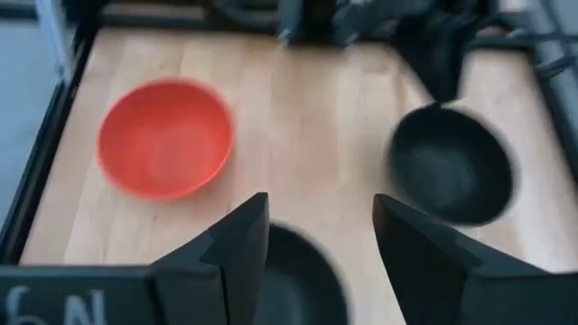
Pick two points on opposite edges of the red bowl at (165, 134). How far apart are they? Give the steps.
Physical size: about 14.2 cm
Edges: (97, 139), (232, 139)
Size in pixels = 232 - 97 = 135 px
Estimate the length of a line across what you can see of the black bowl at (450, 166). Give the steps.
Physical size: about 14.8 cm
Edges: (393, 137), (511, 196)
Size in pixels = sqrt((511 - 393)^2 + (196 - 137)^2) = 132 px
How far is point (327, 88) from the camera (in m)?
0.44
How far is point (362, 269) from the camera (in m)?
0.35
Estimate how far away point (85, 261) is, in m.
0.33
